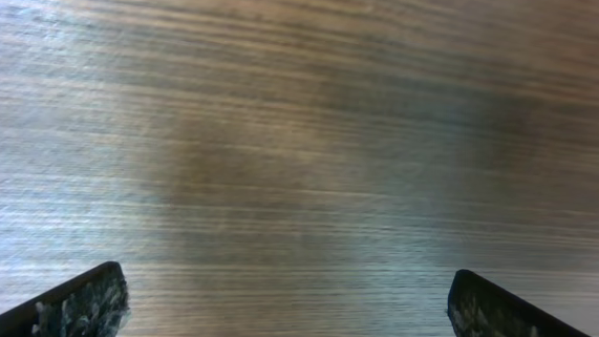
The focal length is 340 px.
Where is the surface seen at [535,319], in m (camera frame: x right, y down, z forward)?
(0.046, 0.030, 0.067)

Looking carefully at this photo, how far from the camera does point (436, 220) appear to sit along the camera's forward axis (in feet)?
0.472

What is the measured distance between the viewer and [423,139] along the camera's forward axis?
128 mm

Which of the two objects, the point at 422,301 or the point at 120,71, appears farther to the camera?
the point at 422,301

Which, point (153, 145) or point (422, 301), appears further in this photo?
point (422, 301)

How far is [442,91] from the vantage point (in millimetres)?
122

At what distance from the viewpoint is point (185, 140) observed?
11.1 centimetres

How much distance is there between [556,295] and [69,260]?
8.87 inches

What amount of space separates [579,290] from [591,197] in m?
0.057

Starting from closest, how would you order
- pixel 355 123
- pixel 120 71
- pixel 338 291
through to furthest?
pixel 120 71
pixel 355 123
pixel 338 291

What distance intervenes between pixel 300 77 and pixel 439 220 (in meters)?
0.085

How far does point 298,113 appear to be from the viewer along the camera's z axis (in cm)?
11.5

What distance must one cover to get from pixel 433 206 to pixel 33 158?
0.145m

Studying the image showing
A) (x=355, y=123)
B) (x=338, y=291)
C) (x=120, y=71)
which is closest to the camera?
(x=120, y=71)

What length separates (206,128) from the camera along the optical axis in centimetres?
11.1

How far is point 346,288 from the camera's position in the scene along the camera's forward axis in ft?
0.489

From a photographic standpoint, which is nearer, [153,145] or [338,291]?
[153,145]

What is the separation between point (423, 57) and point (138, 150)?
0.328 ft

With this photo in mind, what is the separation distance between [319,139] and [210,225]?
2.00 inches

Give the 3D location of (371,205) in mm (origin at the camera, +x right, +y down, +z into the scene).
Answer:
(28, 14, 135)

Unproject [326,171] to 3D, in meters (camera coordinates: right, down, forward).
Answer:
(0.010, 0.001, 0.126)

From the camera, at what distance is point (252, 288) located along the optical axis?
5.50 inches

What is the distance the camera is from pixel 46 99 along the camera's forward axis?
99mm
